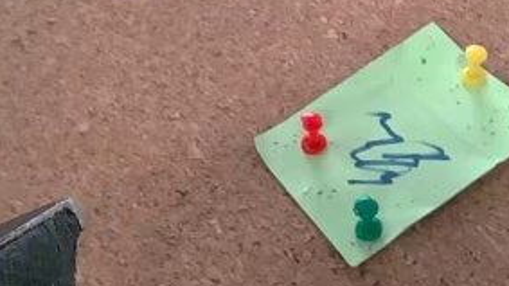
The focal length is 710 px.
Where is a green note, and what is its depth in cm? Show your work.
Location: (412, 137)
Opposite edges: (358, 72), (447, 198)
Size in the image = sqrt((447 - 358)^2 + (198 - 72)^2) = 154 px
True size ≈ 5.1 cm
Distance from the camera = focal length * true size / size in the image = 710 * 5.1 / 154 = 23.5 cm
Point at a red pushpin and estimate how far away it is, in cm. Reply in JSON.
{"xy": [313, 143], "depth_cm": 22.2}
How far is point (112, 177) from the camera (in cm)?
21.8
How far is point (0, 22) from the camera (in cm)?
24.9
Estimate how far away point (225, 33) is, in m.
0.246
